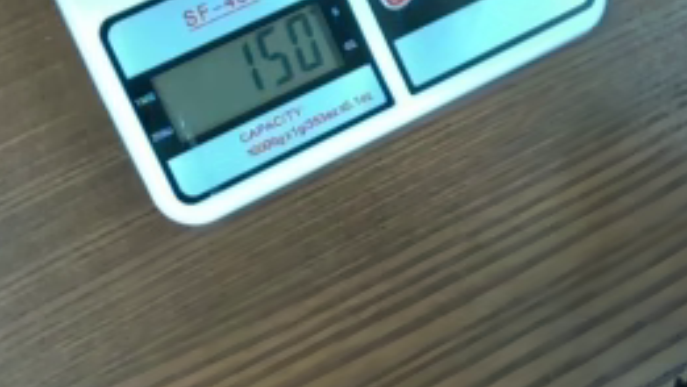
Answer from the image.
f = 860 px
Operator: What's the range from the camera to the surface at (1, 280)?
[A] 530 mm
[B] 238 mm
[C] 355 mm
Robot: B
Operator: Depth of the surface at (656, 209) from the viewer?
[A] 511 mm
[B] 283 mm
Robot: B
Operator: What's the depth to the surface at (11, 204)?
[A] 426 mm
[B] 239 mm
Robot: B
